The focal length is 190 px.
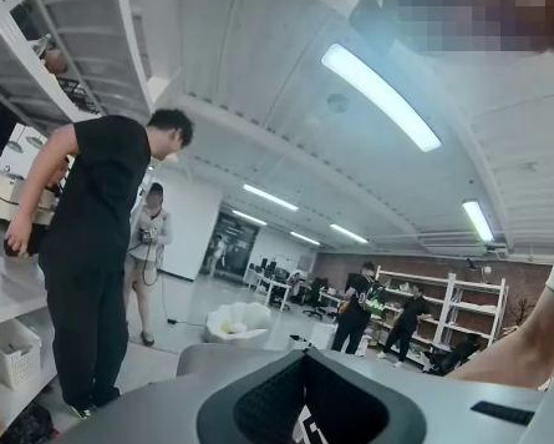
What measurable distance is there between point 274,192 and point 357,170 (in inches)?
98.25

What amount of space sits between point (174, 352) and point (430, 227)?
4.90 metres

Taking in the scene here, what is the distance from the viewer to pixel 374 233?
470.0 cm

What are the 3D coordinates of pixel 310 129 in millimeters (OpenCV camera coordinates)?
(421, -1264, 2456)

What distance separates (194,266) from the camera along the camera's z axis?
5475 millimetres

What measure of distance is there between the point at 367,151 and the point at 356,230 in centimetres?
293.2

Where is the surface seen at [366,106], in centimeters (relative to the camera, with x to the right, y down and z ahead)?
(89.7, -126.4, 176.5)

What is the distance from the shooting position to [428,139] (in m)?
1.32

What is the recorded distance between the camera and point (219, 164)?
4438 mm

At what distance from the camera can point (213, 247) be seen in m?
5.70

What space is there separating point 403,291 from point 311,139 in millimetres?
3922

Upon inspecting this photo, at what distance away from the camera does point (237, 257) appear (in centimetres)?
559.8

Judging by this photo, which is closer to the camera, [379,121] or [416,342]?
[379,121]

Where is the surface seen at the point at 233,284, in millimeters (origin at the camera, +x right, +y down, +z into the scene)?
(-1369, 1885, 5533)

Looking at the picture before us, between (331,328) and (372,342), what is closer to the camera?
(331,328)

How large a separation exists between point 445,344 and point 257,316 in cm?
382.3

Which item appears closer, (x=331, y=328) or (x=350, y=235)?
(x=331, y=328)

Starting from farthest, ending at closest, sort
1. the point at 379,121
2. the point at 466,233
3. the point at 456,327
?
the point at 466,233 → the point at 456,327 → the point at 379,121

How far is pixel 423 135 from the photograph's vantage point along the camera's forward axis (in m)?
1.32

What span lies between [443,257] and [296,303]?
4.25 metres

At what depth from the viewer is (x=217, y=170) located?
4734mm

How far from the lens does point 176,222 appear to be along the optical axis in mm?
5340

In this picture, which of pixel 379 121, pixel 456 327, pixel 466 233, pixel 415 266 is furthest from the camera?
pixel 415 266
